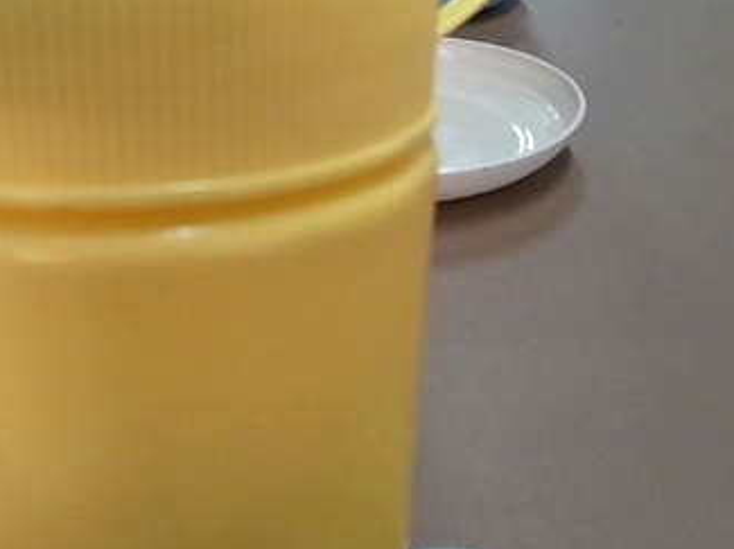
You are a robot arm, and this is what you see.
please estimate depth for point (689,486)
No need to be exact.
Roughly 26 centimetres
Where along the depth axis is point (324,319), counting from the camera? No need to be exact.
Roughly 8 centimetres
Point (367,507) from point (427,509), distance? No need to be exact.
Roughly 17 centimetres
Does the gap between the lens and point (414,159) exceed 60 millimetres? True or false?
True
